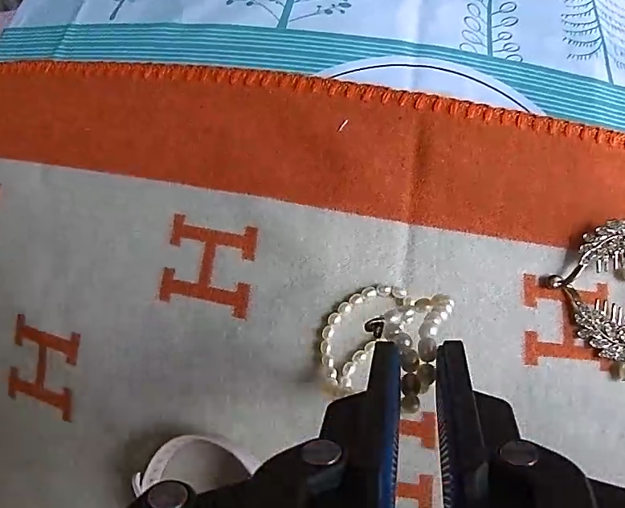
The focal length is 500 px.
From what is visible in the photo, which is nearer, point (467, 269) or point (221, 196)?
point (467, 269)

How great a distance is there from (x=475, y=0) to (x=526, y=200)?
0.15 m

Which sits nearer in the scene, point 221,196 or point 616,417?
point 616,417

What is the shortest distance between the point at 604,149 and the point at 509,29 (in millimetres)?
100

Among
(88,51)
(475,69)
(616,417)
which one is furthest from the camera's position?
(88,51)

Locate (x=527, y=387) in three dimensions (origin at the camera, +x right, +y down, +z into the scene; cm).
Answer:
(9.4, 6.1, 20.1)

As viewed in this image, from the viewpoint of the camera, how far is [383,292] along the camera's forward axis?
216 millimetres

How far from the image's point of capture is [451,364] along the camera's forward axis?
10.9 centimetres

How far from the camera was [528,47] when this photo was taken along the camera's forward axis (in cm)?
26.5

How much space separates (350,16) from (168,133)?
13.1 cm

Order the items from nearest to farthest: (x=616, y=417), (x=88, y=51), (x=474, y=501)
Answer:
(x=474, y=501) < (x=616, y=417) < (x=88, y=51)

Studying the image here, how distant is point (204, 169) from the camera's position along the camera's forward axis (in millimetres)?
250

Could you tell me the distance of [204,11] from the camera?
0.957 ft

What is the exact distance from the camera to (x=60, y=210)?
0.25 meters

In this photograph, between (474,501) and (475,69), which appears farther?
(475,69)

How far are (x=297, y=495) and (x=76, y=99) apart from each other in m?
0.28

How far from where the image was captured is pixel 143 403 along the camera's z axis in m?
0.21

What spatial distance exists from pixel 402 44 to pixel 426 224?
4.58 inches

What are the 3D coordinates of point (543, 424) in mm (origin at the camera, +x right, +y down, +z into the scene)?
(100, 78, 195)

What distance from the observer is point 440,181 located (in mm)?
237

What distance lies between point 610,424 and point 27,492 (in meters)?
0.29

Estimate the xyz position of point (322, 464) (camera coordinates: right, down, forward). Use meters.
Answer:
(0.001, 0.036, 0.080)

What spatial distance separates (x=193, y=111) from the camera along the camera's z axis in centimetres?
26.3
